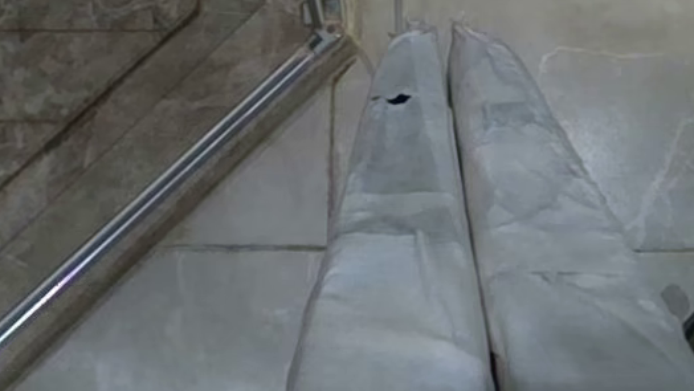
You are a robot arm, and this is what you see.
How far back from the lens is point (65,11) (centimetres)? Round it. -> 71 cm
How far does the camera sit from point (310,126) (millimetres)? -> 708 mm
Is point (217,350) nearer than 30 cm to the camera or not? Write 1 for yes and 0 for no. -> 0
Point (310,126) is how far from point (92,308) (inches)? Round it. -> 9 in
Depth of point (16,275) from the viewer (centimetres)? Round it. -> 66 cm
